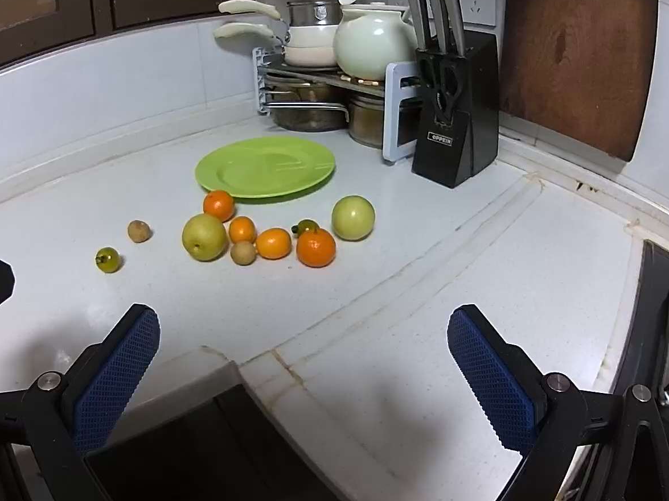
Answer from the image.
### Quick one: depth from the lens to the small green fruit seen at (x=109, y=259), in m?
0.350 m

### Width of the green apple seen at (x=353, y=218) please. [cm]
4.9 cm

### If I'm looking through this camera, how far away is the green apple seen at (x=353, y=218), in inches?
14.9 in

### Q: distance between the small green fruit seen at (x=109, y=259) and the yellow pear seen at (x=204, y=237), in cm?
11.9 cm

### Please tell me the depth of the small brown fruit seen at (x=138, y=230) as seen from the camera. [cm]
40.1 cm

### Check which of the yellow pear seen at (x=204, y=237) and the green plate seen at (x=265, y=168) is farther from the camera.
The green plate

